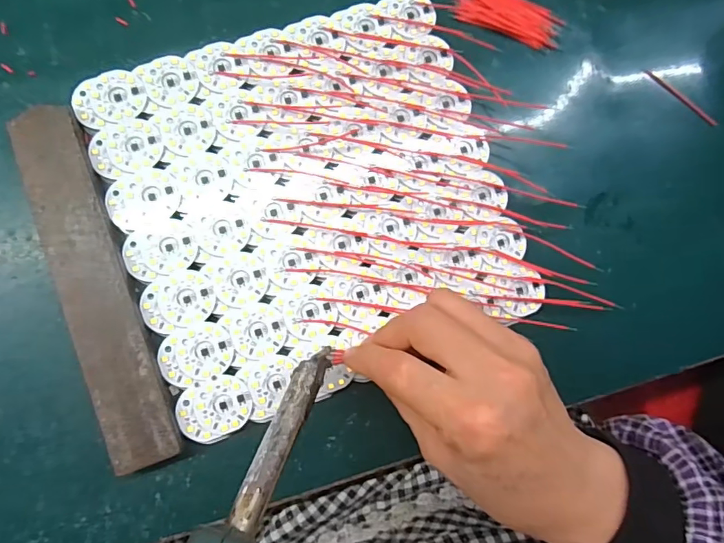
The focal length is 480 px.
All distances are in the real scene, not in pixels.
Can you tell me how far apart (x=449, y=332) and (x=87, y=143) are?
0.735 feet

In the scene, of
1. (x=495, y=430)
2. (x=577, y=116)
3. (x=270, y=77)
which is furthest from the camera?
(x=577, y=116)

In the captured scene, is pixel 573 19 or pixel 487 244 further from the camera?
pixel 573 19

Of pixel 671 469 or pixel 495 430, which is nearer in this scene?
pixel 495 430

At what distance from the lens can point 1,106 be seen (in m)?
0.264

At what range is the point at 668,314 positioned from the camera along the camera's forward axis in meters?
0.317

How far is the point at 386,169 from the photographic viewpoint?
28.8cm

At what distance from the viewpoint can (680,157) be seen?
33.0 cm

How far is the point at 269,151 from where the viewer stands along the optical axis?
0.279 meters

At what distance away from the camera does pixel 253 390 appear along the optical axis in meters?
0.263

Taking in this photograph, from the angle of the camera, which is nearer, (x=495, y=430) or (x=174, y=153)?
(x=495, y=430)

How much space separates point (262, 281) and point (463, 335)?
0.117 meters

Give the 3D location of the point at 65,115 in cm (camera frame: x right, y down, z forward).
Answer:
(-16.6, -8.7, 25.8)

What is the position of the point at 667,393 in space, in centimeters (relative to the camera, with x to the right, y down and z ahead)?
(34.2, 13.7, 55.1)

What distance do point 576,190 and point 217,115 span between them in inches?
9.09

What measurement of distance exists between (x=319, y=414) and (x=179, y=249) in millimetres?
123

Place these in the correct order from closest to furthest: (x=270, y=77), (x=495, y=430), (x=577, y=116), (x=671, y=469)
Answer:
(x=495, y=430), (x=671, y=469), (x=270, y=77), (x=577, y=116)

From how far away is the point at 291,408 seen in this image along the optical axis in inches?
8.80

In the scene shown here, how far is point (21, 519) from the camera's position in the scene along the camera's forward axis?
0.247m

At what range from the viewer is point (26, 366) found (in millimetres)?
253

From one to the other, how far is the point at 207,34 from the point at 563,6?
0.237 metres

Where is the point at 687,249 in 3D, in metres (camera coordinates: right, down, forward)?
(0.212, -0.015, 0.321)

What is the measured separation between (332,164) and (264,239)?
0.199 ft
